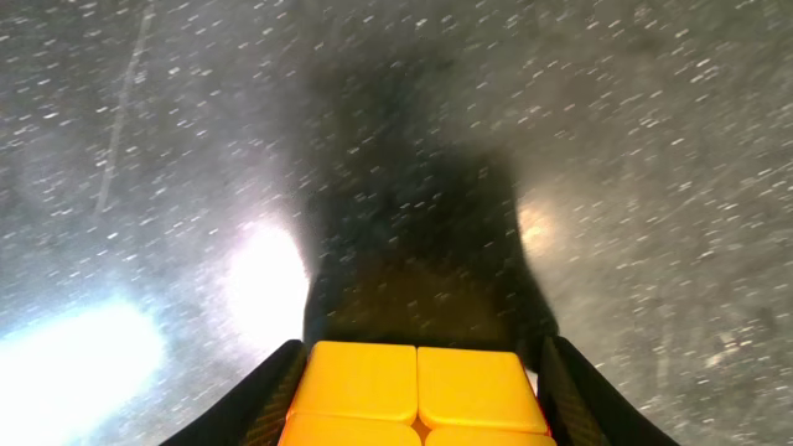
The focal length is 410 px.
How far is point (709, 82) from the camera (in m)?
0.083
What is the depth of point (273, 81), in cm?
8.7
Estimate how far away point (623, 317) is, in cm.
9.9
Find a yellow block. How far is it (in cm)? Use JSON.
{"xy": [475, 388], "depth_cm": 8.7}
